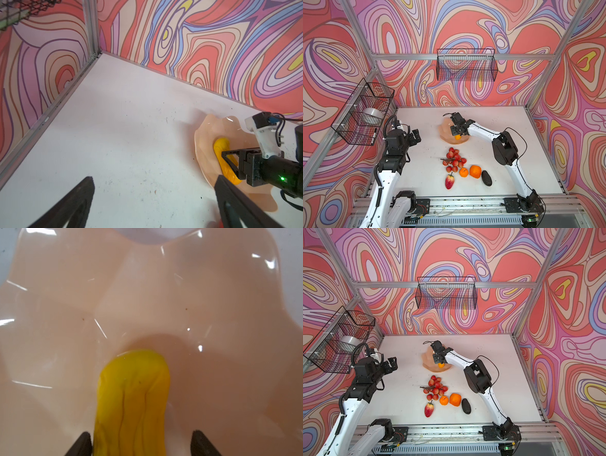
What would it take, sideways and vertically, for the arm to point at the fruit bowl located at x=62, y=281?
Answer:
left: 1.7 in, up: 2.8 in
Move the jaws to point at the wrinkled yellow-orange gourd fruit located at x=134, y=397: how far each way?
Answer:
left: 0.1 in, up: 1.0 in
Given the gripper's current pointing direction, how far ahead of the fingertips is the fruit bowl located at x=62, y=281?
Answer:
1.7 in
